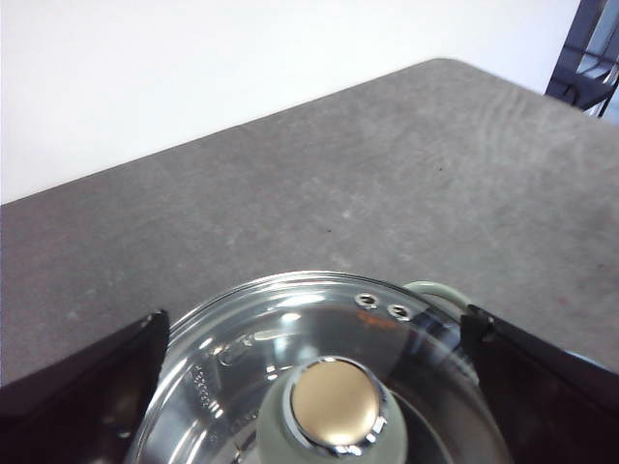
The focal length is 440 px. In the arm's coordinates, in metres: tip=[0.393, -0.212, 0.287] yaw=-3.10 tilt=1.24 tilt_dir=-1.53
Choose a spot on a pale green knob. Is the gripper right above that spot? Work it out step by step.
Pale green knob: pixel (334, 405)
Where the gripper would land: (314, 451)
Gap right in the image ~ 0.009 m
Gap up in the image ~ 0.019 m
Image right, in the arm's axes = (cos(yaw), sin(yaw)) = (cos(-3.10), sin(-3.10)) = (-0.999, -0.042)
Image up, in the arm's axes = (-sin(yaw), cos(yaw)) = (0.042, -0.999)
Move = gap right * image right + gap up * image up = 0.009 * (-0.999, -0.042) + 0.019 * (0.042, -0.999) = (-0.008, -0.019) m
New position = tip + move = (0.393, -0.212) + (-0.008, -0.019) = (0.385, -0.231) m
Distance to move = sqrt((-0.008)**2 + (-0.019)**2) = 0.021 m
Lined up (within 0.02 m)? 0.021 >= 0.02, so no
